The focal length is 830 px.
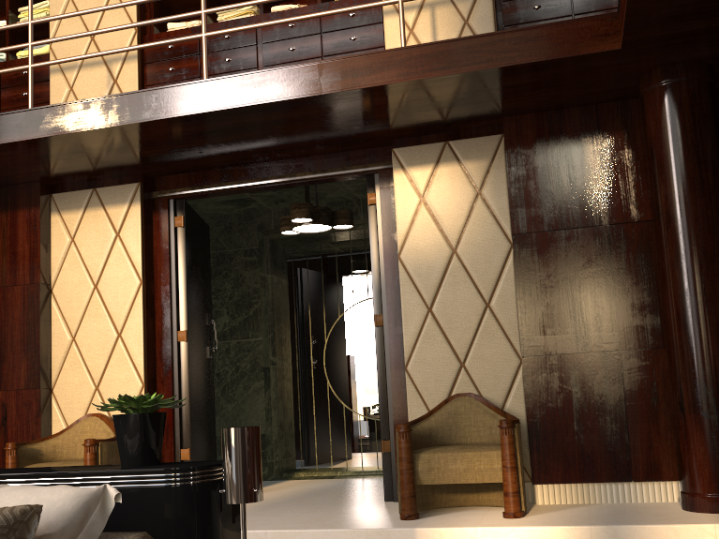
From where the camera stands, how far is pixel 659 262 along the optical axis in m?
3.72

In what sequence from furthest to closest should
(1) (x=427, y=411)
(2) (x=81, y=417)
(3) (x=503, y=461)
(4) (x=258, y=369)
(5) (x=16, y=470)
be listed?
(4) (x=258, y=369) → (2) (x=81, y=417) → (1) (x=427, y=411) → (3) (x=503, y=461) → (5) (x=16, y=470)

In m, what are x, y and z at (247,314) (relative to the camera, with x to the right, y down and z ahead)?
(-0.85, 0.34, 6.26)

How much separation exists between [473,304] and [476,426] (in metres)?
0.63

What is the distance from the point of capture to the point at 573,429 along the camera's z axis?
3946mm

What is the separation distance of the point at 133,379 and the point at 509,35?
8.94ft

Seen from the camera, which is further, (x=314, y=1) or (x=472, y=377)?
(x=314, y=1)

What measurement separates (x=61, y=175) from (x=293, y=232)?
1536 millimetres

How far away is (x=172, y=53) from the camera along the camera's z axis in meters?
4.96

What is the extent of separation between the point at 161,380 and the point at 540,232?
2.29 metres

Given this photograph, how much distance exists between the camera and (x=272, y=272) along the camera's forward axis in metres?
6.43

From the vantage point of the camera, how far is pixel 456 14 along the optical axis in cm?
449

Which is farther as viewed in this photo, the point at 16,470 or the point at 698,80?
the point at 698,80

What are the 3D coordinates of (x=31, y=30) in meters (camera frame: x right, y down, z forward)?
(-1.70, -1.24, 4.32)

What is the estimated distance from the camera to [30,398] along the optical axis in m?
4.71

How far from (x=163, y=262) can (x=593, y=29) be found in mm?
2692

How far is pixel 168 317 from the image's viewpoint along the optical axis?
481cm

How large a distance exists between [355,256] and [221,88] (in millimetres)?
2686

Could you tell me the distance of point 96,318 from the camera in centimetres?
478

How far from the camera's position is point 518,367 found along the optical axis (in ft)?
13.6

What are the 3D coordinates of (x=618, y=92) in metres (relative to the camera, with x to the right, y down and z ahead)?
(1.23, -0.84, 4.00)

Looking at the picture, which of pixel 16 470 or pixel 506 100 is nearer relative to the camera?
pixel 16 470

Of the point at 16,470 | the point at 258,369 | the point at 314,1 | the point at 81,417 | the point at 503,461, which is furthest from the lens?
the point at 258,369
